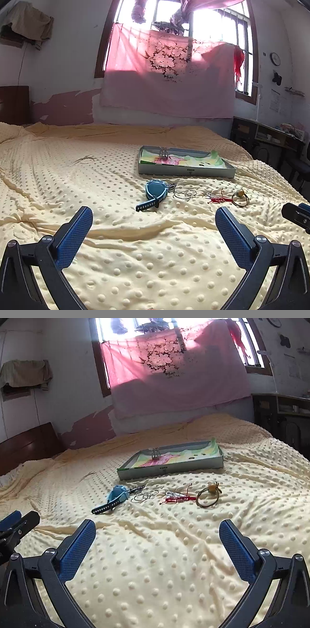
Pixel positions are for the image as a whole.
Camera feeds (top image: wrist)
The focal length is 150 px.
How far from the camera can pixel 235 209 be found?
0.302 m

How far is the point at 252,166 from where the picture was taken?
1.819 ft

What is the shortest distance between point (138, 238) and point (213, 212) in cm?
17.8

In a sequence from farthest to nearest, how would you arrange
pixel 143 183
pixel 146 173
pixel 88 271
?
1. pixel 146 173
2. pixel 143 183
3. pixel 88 271

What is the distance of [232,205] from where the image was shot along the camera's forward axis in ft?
1.053

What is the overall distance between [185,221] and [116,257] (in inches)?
5.88

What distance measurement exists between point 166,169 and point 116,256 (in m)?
0.313

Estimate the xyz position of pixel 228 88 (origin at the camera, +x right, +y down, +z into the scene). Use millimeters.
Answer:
(768, -710, 1290)

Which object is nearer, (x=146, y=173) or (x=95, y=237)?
(x=95, y=237)

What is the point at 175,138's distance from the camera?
3.768 ft

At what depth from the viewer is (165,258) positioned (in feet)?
0.573

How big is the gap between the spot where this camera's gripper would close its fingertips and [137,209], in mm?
170

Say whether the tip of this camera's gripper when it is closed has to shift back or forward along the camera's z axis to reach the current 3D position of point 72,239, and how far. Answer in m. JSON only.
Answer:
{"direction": "back", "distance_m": 0.059}

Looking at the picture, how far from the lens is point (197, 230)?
237 millimetres

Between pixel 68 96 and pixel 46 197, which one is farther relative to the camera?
pixel 68 96

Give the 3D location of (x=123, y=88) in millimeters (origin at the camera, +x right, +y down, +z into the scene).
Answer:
(-294, -639, 1274)

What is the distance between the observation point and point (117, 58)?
118.4cm

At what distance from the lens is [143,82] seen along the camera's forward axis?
1.271m

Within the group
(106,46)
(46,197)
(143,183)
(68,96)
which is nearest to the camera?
(46,197)

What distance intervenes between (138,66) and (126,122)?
1.902 feet

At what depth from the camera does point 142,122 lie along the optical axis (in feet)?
4.577

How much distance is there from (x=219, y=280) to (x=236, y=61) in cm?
186.9

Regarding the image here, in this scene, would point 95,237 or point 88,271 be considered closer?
point 88,271

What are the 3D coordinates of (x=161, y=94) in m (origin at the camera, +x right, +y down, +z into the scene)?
(0.066, -0.576, 1.311)

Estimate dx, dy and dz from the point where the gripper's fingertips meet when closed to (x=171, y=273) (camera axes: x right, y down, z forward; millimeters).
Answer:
(23, 113, 22)

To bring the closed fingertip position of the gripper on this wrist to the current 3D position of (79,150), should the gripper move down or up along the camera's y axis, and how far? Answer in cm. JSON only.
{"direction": "up", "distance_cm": 6.7}

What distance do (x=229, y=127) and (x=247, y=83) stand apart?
66.6cm
